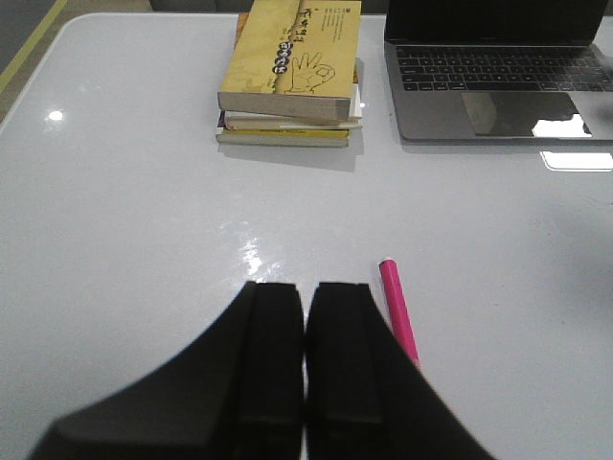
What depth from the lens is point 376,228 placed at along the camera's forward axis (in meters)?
0.47

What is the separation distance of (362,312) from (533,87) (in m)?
0.60

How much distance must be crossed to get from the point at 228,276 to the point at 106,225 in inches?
5.49

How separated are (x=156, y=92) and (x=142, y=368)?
0.37m

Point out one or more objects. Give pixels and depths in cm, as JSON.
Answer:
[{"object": "magenta highlighter", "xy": [398, 309], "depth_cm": 39.6}]

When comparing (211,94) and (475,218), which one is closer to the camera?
(475,218)

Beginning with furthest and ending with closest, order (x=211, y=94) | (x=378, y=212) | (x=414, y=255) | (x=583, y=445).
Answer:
(x=211, y=94) > (x=378, y=212) > (x=414, y=255) > (x=583, y=445)

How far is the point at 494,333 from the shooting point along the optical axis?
1.308ft

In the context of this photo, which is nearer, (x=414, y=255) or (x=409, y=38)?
(x=414, y=255)

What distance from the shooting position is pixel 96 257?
445mm

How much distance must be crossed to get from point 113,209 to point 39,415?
0.20m

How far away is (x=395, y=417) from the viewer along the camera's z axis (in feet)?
0.23

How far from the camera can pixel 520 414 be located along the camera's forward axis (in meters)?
0.36

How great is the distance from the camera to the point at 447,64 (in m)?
0.64

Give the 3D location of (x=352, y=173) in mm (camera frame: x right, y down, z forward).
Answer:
(50, -38, 519)

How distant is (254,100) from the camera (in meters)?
0.51

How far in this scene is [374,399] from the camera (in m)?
0.07

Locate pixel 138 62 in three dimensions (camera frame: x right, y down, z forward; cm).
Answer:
(-23.3, -20.1, 65.3)
